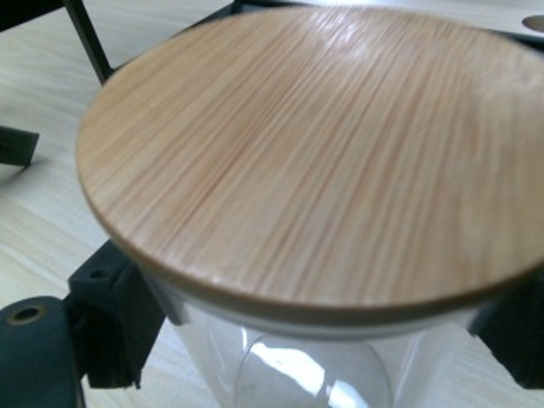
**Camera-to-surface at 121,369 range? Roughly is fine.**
~3 in.

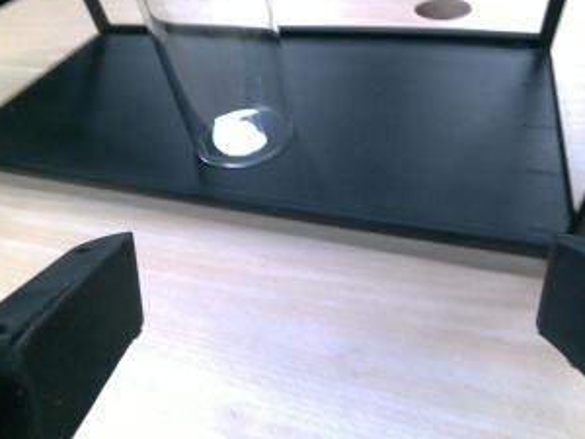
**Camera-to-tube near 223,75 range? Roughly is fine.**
~8 in.

